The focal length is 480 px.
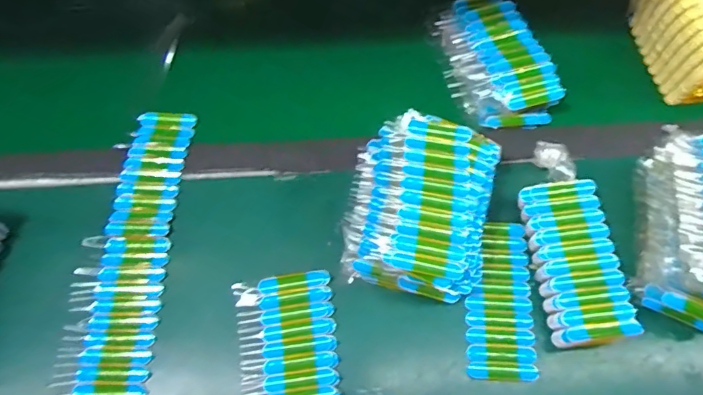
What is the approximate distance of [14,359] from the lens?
44.3 centimetres

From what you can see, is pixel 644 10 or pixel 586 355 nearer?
pixel 586 355

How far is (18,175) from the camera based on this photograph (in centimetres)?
52.5

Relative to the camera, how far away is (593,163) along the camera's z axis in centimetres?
53.2

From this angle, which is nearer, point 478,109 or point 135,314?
point 135,314

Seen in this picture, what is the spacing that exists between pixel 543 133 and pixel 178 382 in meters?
0.46

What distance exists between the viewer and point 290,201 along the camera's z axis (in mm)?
517

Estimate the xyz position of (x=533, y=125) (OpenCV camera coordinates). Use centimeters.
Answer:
(20.8, -8.2, 54.8)

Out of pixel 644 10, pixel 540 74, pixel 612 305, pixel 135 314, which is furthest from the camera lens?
pixel 644 10

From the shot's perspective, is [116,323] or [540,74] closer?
[116,323]

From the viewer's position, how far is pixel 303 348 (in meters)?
0.44

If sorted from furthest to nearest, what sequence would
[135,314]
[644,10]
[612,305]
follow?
[644,10]
[135,314]
[612,305]

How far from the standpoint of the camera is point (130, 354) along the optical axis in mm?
444

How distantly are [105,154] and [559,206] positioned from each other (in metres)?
0.48

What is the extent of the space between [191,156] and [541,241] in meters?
0.38

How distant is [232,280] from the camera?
47.9cm

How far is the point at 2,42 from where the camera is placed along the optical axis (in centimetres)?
92.9

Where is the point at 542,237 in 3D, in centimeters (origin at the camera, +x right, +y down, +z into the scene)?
(18.4, 3.9, 45.9)

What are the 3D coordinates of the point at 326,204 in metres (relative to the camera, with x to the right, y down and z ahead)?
(-0.025, 0.008, 0.508)

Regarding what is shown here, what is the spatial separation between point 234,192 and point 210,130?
0.35 m

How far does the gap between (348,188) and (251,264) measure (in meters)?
0.13

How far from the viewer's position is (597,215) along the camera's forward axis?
1.504 ft

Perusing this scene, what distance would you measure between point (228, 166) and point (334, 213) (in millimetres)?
132
